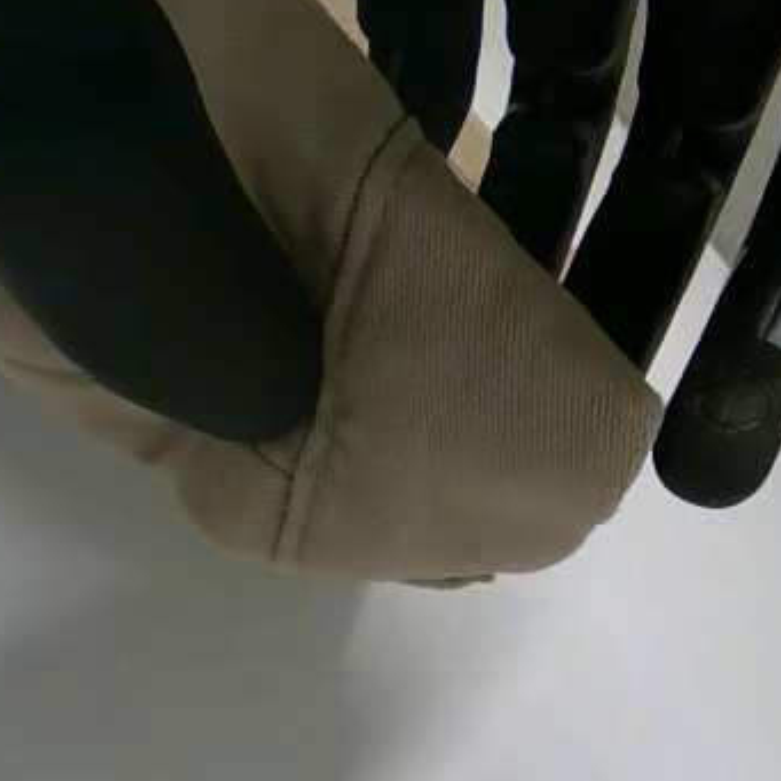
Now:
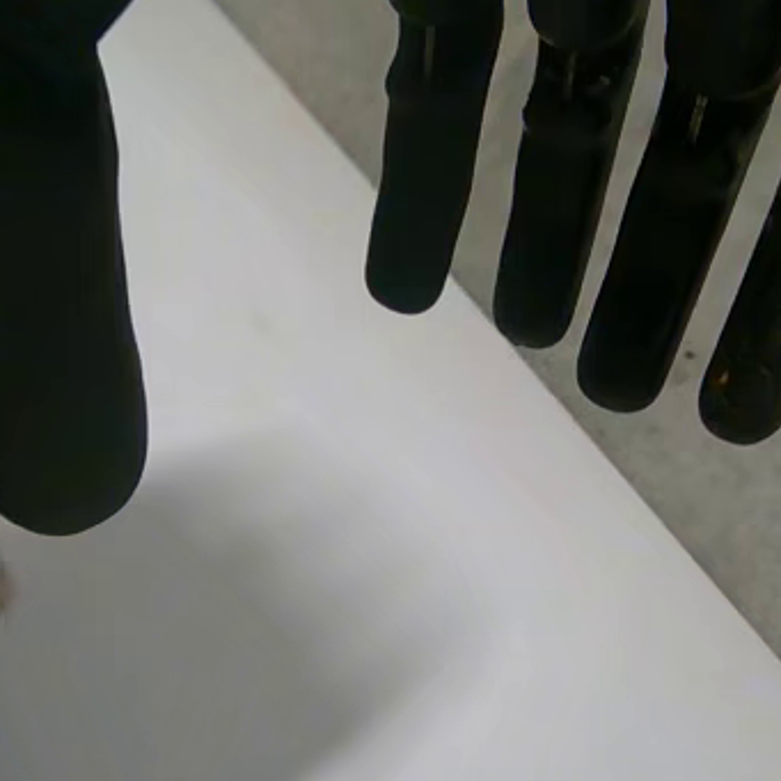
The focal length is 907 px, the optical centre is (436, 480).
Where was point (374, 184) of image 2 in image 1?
[625, 123]
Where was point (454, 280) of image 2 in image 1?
hidden
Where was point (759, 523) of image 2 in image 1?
out of view
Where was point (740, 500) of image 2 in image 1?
out of view
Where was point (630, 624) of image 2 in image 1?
out of view
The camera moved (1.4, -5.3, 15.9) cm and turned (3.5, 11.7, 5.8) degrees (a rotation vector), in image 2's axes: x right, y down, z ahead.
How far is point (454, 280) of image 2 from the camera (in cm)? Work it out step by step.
Match in image 1: hidden, so can't triangulate
Depth ~ 57.2 cm
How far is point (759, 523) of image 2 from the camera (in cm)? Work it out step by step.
Match in image 1: out of view, so can't triangulate
Depth ~ 53.0 cm
